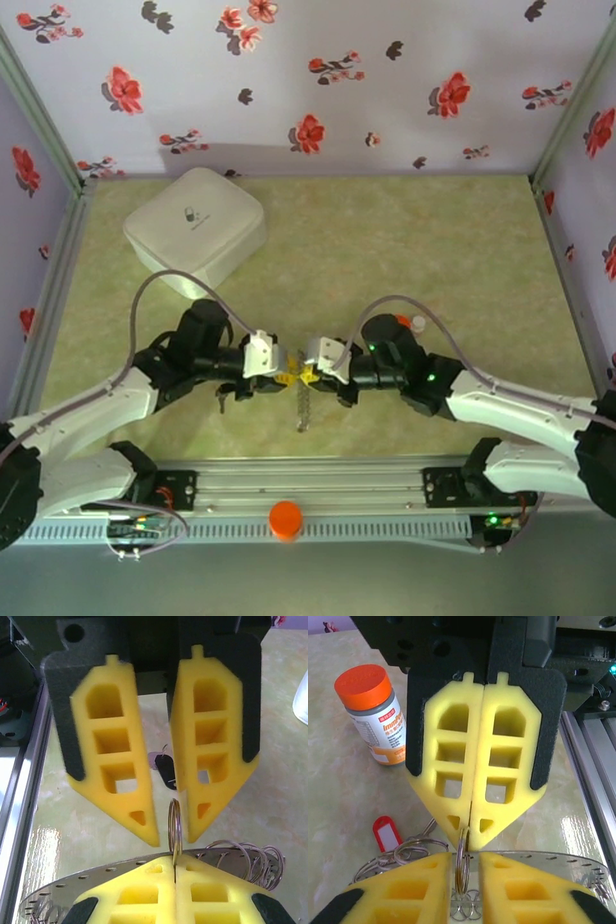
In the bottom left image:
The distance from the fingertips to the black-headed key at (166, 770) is 19.7 centimeters.
